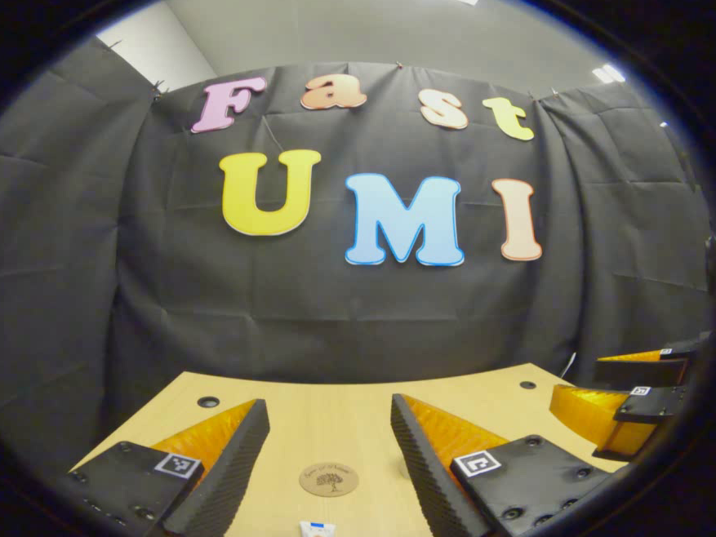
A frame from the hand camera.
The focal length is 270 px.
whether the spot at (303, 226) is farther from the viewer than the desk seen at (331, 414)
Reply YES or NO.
YES

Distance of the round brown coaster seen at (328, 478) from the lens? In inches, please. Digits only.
11.8

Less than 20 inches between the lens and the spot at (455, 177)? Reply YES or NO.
NO

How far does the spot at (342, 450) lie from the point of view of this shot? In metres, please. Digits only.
0.394

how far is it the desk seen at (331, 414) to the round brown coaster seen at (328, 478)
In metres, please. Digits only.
0.228

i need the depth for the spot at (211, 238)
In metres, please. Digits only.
0.782

